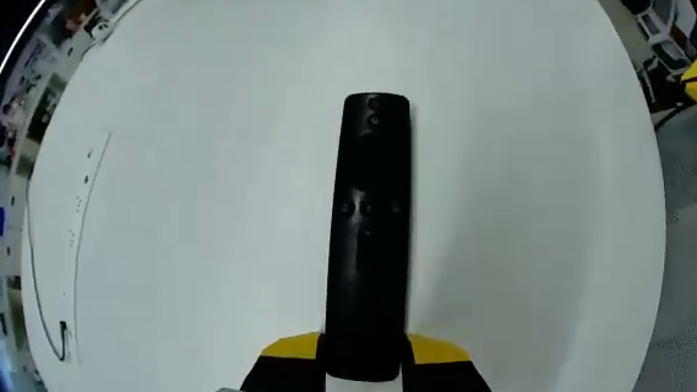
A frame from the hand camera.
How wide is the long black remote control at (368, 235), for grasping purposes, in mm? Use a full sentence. The real width of the long black remote control at (368, 235) is roughly 36 mm.
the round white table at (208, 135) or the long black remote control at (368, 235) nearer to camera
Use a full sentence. Checking the round white table at (208, 135) against the long black remote control at (368, 235), the one with less depth is the long black remote control.
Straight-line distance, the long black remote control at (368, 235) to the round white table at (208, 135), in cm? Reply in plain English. Straight-line distance, the long black remote control at (368, 235) to the round white table at (208, 135): 13.6 cm.
